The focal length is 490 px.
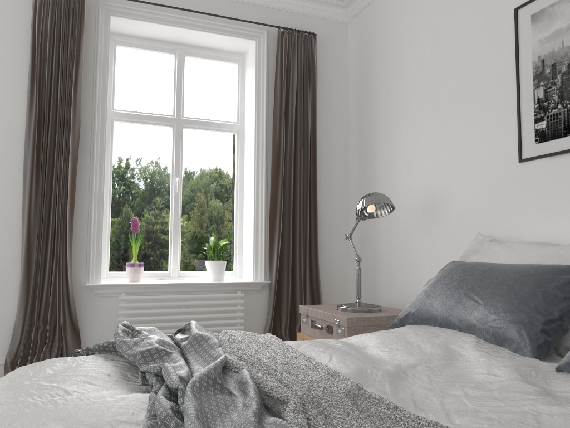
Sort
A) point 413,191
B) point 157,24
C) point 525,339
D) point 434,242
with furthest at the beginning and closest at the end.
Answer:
point 157,24, point 413,191, point 434,242, point 525,339

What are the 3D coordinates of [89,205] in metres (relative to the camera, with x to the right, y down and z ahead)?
(-1.35, -0.06, 3.42)

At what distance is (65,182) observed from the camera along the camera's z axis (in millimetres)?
3313

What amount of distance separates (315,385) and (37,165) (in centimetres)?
277

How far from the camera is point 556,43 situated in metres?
2.34

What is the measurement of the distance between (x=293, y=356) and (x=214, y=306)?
7.12ft

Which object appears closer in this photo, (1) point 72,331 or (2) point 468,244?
(2) point 468,244

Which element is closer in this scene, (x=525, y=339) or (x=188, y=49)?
(x=525, y=339)

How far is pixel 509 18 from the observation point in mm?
2616

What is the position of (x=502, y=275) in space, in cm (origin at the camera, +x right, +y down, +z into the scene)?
(85, 24, 193)

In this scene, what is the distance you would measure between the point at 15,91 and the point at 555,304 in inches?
132

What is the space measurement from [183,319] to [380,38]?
2587 mm

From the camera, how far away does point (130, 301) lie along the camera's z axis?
3.48 m

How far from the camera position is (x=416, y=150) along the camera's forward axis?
131 inches

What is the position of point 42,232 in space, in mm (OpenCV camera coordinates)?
(-1603, 123, 3258)

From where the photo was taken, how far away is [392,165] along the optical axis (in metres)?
3.59

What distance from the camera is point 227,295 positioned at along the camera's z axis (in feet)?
11.9

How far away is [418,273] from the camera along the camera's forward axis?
3.26 m

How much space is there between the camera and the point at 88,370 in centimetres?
157

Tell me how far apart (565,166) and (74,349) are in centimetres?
305

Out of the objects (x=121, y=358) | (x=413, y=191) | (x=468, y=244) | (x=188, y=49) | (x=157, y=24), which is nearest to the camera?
(x=121, y=358)

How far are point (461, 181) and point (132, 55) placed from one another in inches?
107

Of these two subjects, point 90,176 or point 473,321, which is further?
point 90,176
